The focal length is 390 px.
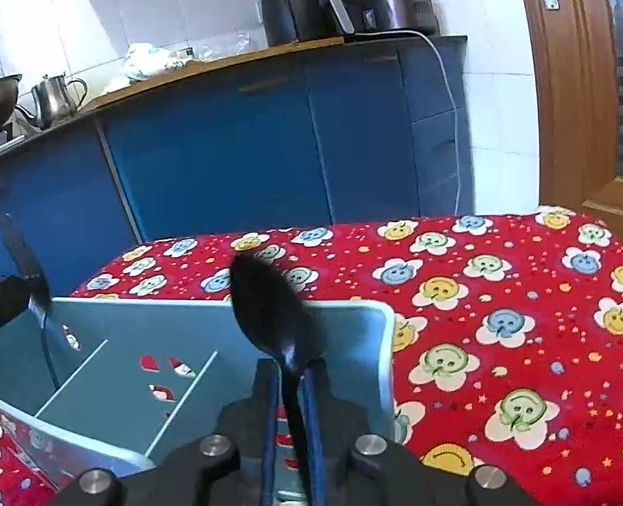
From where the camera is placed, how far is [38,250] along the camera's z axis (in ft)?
1.87

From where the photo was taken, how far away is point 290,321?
11.6cm

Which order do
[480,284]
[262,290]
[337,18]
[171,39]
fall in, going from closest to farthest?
[262,290] < [480,284] < [337,18] < [171,39]

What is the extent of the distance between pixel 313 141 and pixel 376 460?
903 mm

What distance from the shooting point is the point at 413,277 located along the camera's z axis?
0.976 ft

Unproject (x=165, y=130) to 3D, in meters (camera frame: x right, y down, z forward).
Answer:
(-0.272, -0.234, 0.678)

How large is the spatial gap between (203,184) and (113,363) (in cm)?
64.6

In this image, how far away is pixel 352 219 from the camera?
107.2cm

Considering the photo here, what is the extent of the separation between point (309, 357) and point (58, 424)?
10.6cm

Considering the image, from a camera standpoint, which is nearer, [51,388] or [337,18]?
[51,388]

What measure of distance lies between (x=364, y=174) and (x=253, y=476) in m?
1.04

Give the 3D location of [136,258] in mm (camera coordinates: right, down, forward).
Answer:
(-214, 6, 447)

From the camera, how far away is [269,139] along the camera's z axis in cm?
83.5

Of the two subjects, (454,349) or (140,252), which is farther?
(140,252)

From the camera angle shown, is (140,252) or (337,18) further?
(337,18)

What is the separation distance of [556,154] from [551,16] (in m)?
0.48

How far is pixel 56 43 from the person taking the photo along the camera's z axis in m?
0.85

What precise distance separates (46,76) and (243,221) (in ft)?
2.33

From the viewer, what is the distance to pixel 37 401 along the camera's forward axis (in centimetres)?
15.8

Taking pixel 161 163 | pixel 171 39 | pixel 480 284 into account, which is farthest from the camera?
pixel 171 39

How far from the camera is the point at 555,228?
320 mm

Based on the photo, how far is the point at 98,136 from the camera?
1.965 ft

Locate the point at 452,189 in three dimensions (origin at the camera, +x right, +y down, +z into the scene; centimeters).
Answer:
(52.3, -23.9, 137.9)
